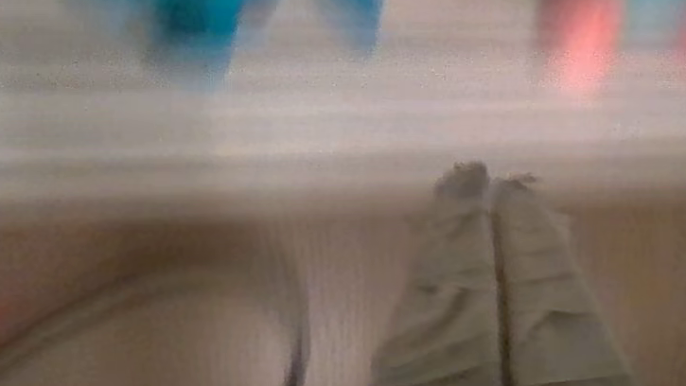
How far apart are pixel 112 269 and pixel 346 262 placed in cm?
16.5

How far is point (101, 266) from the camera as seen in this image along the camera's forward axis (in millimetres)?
452

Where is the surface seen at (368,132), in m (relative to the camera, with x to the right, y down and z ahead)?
(0.016, -0.036, 0.370)

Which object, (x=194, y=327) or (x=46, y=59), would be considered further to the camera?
(x=194, y=327)

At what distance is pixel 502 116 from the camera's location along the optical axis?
0.374 m

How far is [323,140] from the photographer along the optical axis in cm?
37.0

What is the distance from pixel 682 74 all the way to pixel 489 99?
0.133 metres

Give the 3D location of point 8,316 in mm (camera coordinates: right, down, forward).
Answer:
(-232, 87, 460)

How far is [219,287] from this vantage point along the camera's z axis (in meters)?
0.467

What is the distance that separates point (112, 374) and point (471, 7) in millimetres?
372

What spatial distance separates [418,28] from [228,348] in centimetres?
28.6

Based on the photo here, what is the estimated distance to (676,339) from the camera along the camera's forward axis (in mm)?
537

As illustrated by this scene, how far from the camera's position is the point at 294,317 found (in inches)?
19.03

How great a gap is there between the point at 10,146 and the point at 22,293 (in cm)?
14.4

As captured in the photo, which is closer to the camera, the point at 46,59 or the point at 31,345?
the point at 46,59

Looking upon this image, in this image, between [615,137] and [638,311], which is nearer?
[615,137]

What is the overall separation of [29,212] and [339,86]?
23.1 centimetres

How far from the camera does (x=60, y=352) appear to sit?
1.551ft

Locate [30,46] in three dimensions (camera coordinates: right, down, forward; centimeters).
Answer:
(-15.6, -7.4, 33.6)

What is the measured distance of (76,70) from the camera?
1.121 ft

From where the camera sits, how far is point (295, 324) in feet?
1.593
